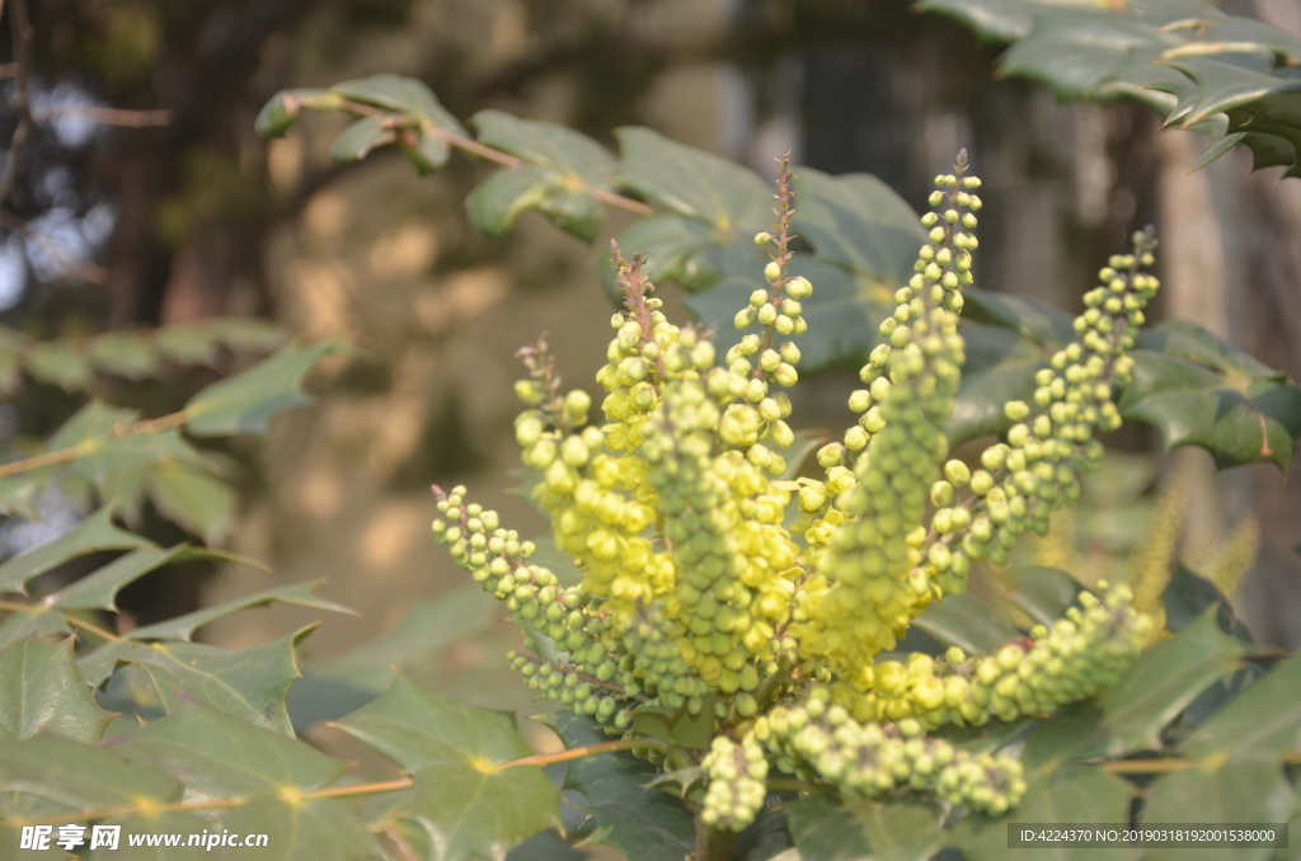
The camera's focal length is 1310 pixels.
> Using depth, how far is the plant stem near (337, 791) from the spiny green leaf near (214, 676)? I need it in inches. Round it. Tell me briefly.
3 inches or so.
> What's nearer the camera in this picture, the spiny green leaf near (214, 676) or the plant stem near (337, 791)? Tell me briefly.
The plant stem, it seems.
